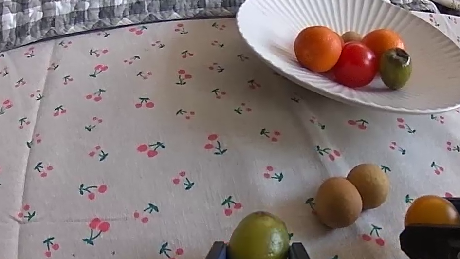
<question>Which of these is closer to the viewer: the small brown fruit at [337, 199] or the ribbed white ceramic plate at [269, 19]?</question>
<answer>small brown fruit</answer>
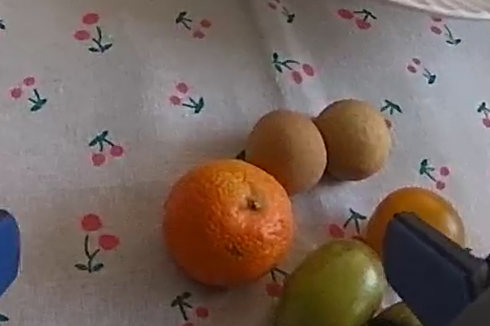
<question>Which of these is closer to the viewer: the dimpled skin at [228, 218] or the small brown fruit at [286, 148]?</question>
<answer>dimpled skin</answer>
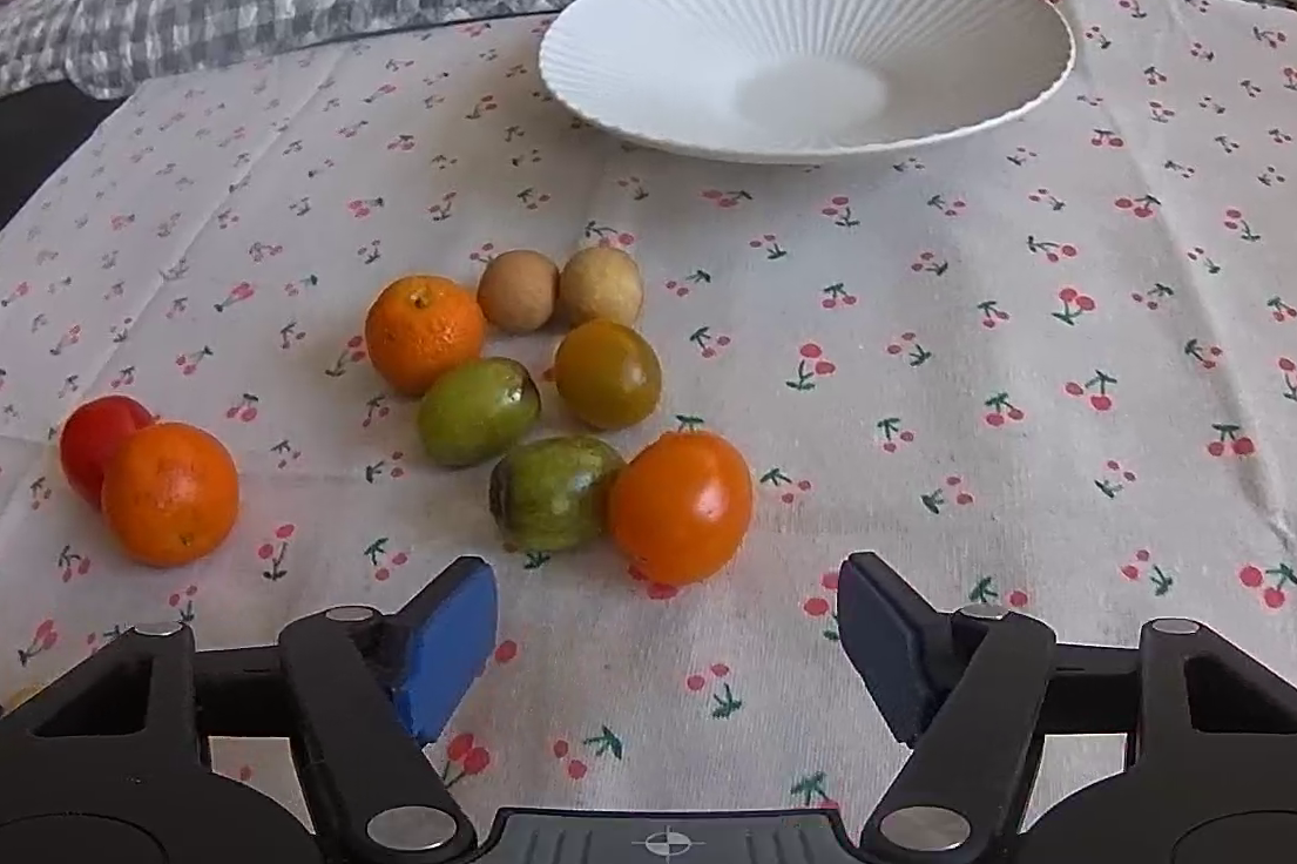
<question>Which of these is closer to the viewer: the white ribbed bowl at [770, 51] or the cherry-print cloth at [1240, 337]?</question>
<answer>cherry-print cloth</answer>
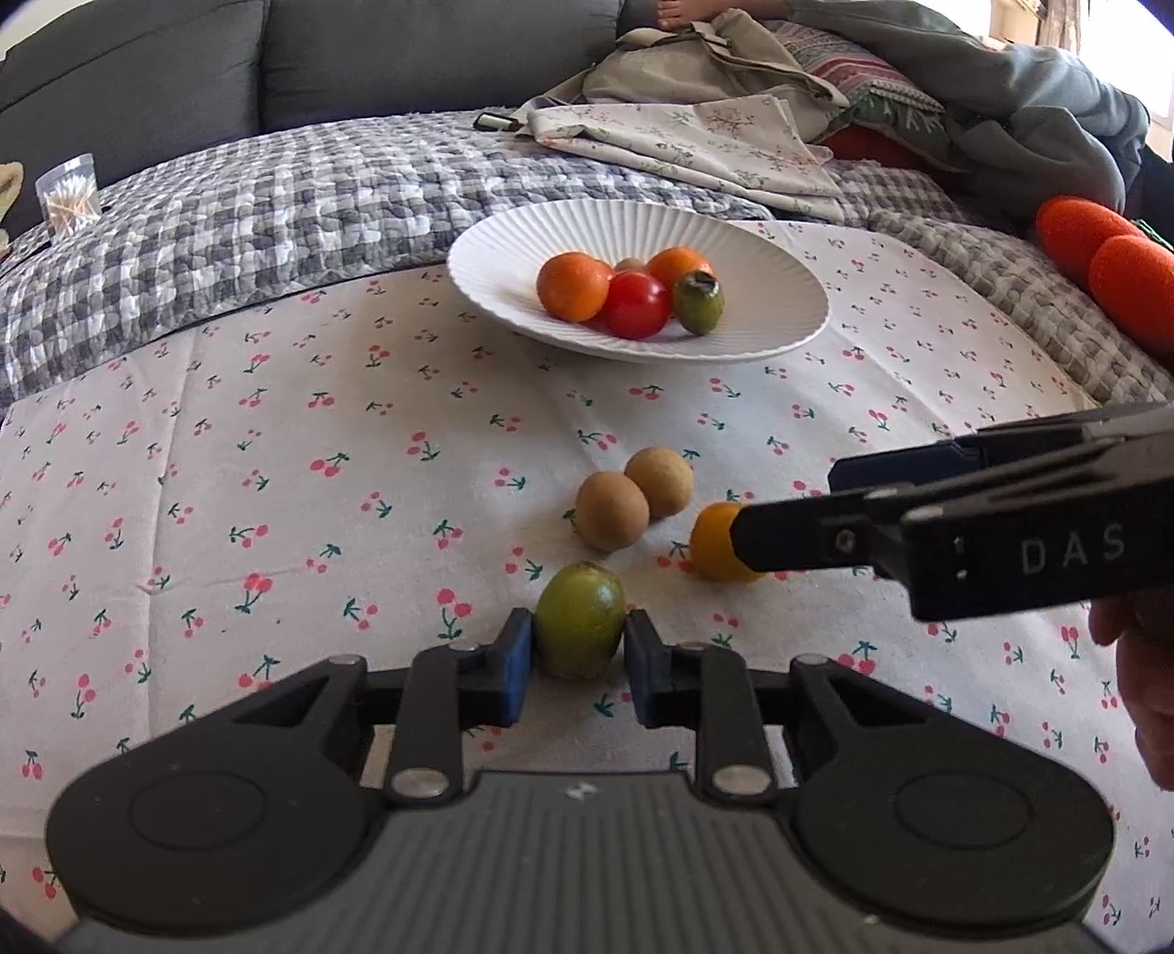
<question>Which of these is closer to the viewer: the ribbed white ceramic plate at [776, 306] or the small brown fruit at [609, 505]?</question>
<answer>small brown fruit</answer>
